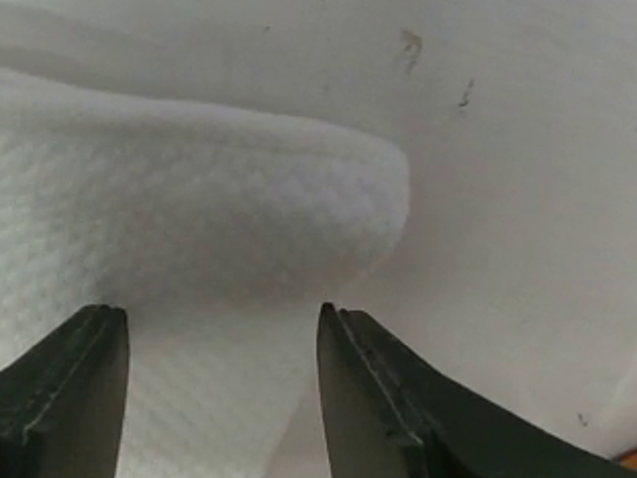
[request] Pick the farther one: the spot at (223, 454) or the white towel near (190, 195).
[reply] The spot at (223, 454)
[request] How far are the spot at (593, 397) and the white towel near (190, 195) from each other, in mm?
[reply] 122 mm
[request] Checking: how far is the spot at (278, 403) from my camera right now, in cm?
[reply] 17.7 cm
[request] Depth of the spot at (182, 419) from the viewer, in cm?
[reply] 17.2 cm
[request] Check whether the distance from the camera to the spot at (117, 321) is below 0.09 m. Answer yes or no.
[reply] No
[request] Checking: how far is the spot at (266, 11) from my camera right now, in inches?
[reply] 5.1 in
